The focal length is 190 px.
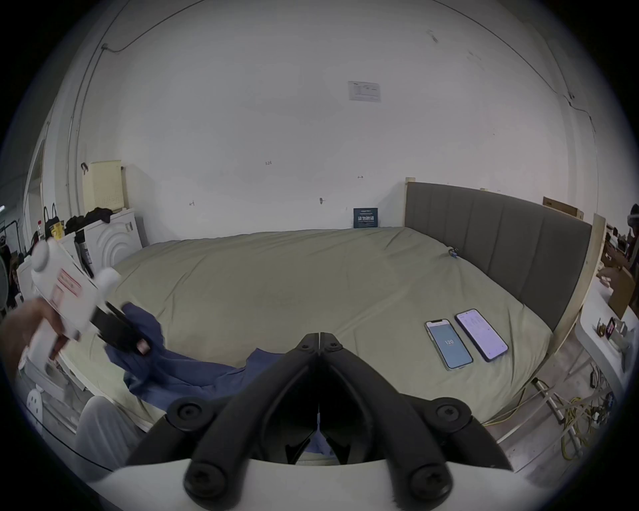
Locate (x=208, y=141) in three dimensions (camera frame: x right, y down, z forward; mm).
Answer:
(-798, -822, 1047)

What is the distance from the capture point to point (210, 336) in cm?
38.6

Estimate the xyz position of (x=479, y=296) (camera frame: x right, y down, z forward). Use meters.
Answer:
(0.493, 0.126, 0.437)

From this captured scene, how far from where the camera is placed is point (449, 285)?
20.18 inches

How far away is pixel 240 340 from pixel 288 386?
1.273 ft

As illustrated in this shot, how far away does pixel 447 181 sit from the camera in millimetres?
1209

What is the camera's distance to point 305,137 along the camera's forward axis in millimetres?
1092

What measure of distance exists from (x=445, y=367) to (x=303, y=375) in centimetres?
37.1

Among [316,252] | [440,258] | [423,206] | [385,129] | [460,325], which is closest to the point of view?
[460,325]

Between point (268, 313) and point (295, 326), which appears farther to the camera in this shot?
point (268, 313)

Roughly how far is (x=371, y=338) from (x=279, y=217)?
1.088 m

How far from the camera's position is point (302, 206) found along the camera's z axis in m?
1.267

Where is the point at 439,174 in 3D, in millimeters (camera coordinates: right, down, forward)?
(926, -633, 1191)

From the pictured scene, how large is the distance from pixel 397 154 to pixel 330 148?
18.71 inches

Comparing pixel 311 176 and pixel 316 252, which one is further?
pixel 311 176

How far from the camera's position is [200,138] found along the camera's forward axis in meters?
1.030

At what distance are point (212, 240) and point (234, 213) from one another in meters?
0.266

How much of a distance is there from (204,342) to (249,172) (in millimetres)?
1131

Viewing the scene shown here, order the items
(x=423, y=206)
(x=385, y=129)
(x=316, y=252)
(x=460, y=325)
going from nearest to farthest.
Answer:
1. (x=460, y=325)
2. (x=316, y=252)
3. (x=423, y=206)
4. (x=385, y=129)

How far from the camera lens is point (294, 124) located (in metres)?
1.053

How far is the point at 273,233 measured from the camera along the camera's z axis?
117.4cm

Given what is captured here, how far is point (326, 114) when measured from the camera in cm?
103.2

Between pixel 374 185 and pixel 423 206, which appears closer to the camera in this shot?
pixel 423 206
